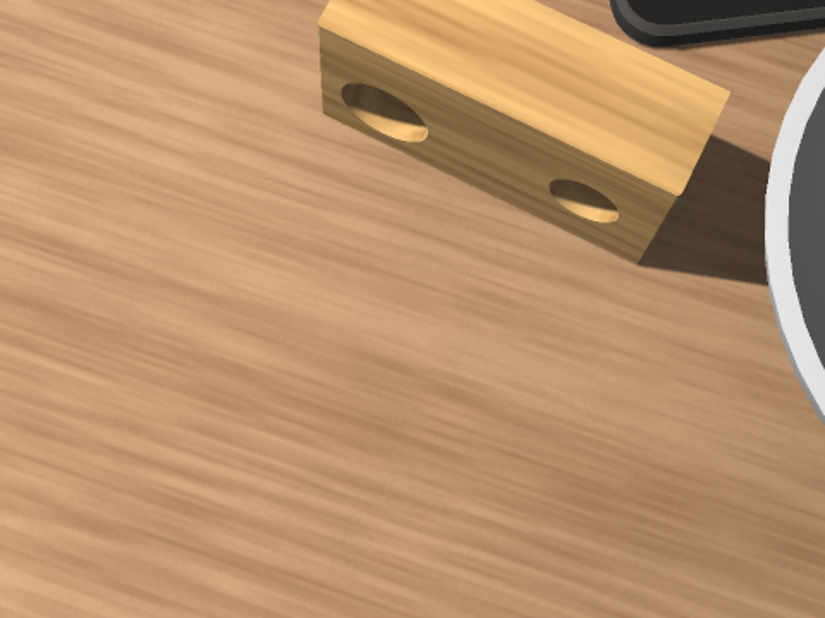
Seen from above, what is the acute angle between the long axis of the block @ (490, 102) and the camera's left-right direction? 27°
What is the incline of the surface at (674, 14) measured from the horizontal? 1°
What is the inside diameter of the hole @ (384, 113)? 21 mm
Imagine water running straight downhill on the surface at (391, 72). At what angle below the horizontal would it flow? 90°
